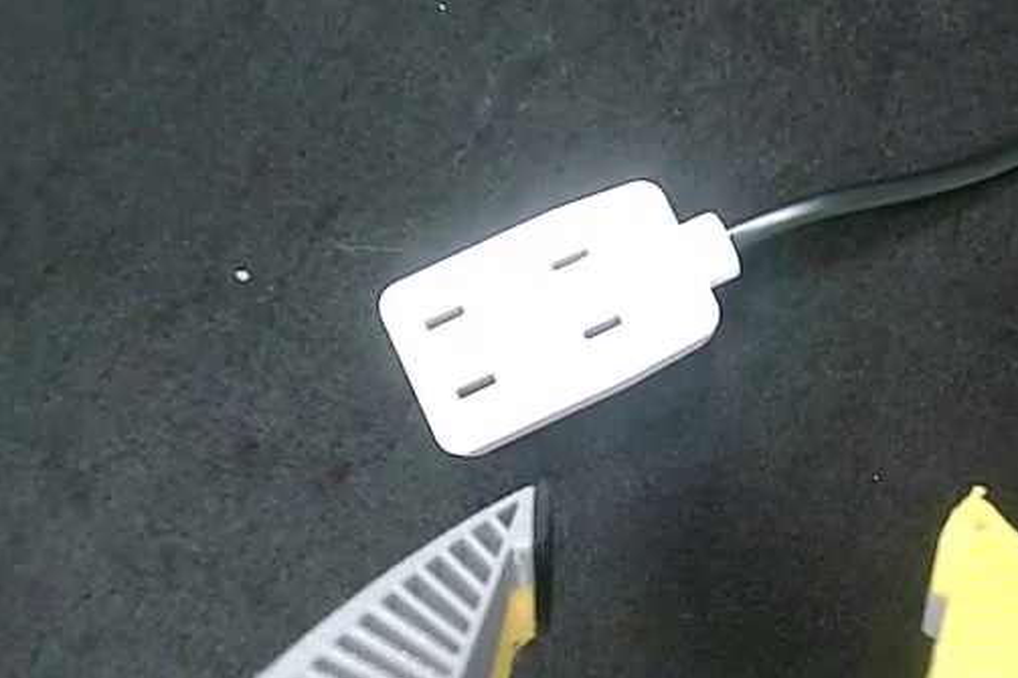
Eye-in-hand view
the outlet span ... 5.7 cm
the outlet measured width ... 3.1 cm
